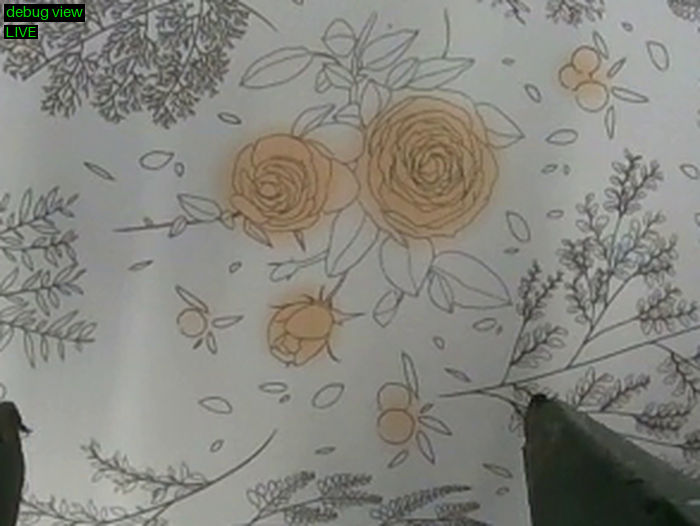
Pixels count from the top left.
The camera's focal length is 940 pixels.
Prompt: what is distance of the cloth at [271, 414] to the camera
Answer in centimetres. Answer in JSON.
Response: {"value_cm": 25.4}

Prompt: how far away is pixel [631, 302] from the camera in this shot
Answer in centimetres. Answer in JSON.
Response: {"value_cm": 27.4}

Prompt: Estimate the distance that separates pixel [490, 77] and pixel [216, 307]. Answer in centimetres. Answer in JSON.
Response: {"value_cm": 9.8}

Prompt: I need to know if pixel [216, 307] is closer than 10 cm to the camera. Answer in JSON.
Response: {"value": false}

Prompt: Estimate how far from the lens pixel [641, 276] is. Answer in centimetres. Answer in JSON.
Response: {"value_cm": 27.5}

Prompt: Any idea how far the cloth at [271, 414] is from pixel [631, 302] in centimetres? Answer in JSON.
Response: {"value_cm": 10.8}

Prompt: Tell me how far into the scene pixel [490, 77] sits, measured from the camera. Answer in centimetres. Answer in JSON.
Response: {"value_cm": 26.3}

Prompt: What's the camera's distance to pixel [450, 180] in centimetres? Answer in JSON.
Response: {"value_cm": 26.2}

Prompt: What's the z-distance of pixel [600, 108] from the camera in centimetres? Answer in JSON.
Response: {"value_cm": 27.0}

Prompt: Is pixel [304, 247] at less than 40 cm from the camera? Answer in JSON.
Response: {"value": true}

